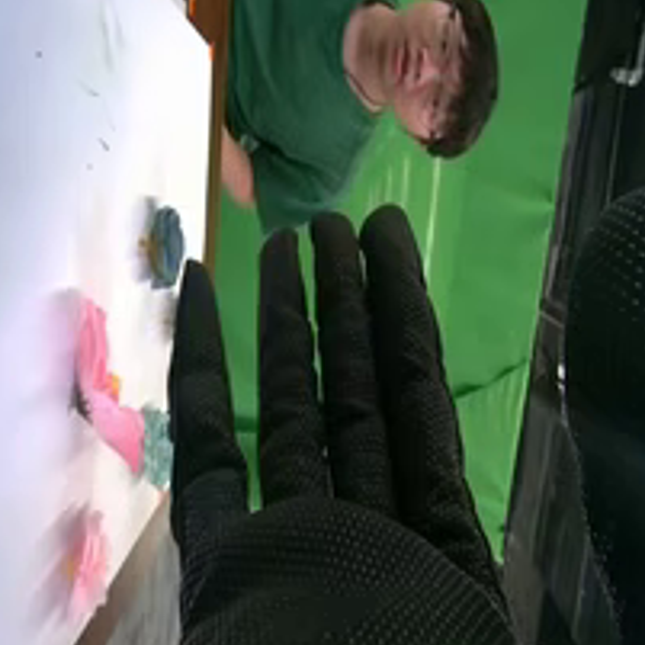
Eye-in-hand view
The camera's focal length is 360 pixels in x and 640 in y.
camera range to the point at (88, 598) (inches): 9.9
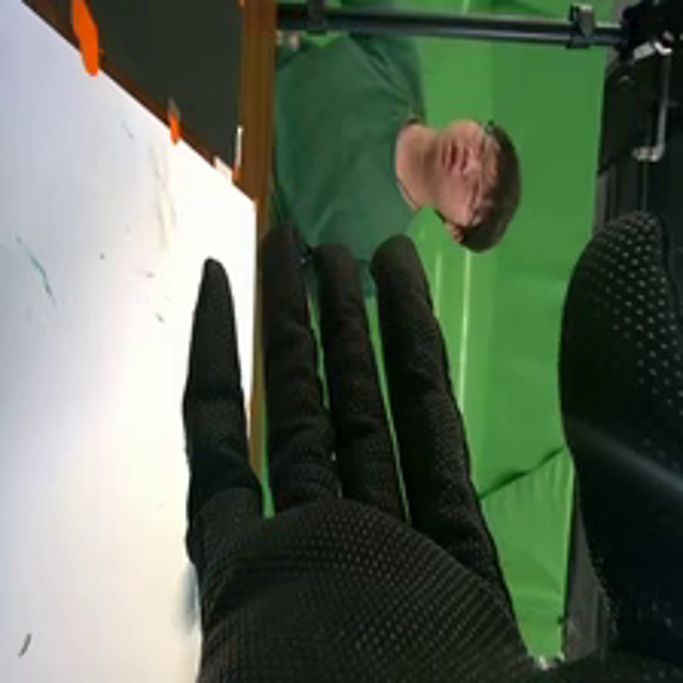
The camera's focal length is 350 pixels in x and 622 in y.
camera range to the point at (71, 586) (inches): 7.8
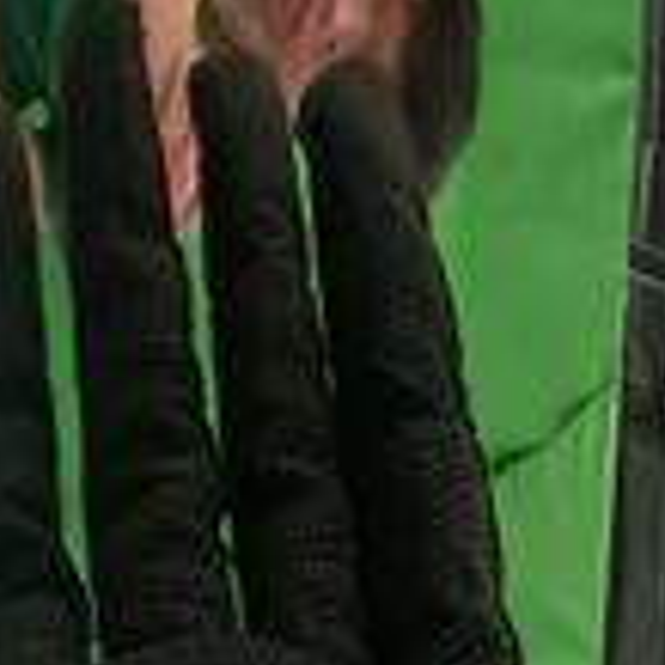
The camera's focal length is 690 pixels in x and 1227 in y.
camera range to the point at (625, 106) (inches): 67.3
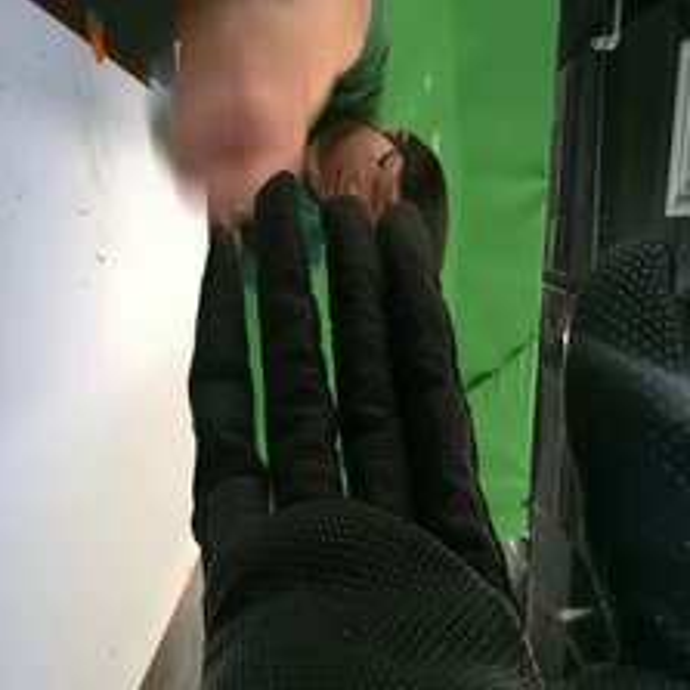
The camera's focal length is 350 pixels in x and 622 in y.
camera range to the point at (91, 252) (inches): 9.8
